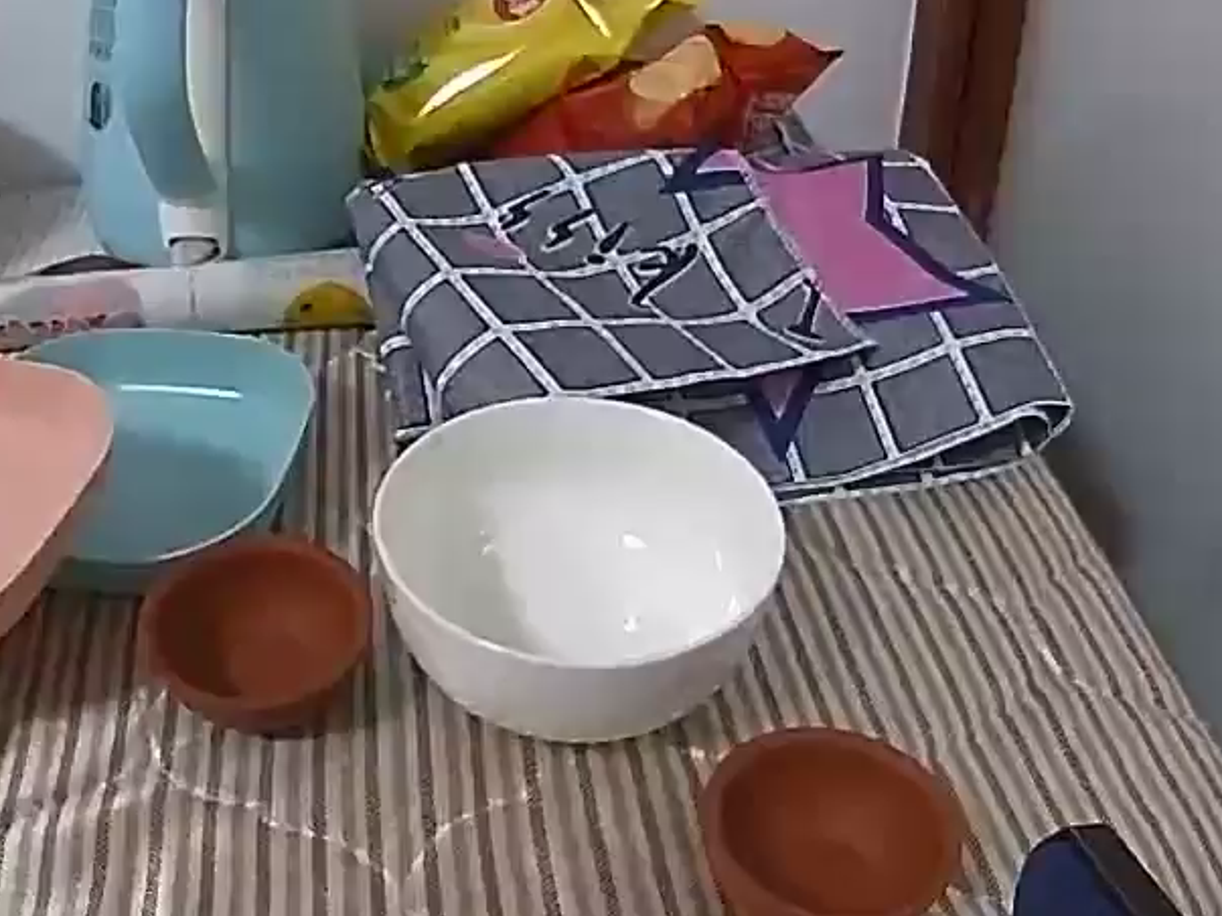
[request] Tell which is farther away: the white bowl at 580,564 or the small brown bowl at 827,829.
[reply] The white bowl sits farther back.
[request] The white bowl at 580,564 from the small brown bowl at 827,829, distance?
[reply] Roughly 12.2cm.
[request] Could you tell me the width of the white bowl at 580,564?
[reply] That'd be about 11.8cm.
